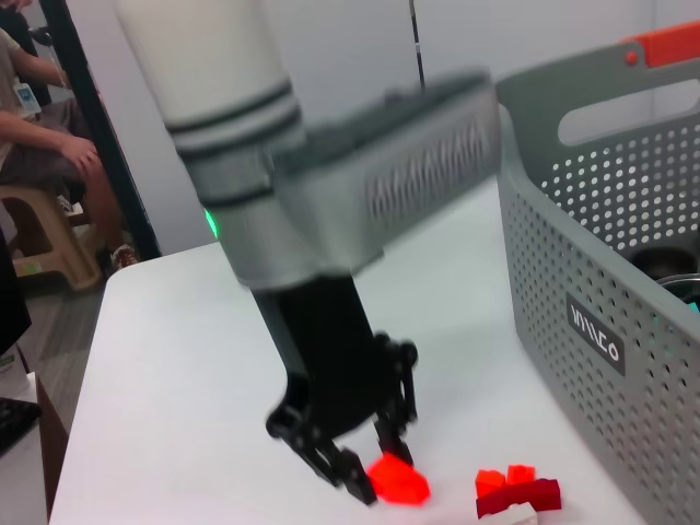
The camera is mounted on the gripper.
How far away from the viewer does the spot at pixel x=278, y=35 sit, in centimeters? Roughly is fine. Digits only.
82
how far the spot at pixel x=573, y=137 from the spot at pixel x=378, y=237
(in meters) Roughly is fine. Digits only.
0.68
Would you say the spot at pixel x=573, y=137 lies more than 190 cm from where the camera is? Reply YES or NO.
NO.
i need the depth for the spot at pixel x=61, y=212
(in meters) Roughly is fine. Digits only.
2.32
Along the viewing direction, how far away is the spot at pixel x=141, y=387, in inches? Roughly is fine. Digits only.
22
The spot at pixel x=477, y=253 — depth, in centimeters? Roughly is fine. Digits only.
64
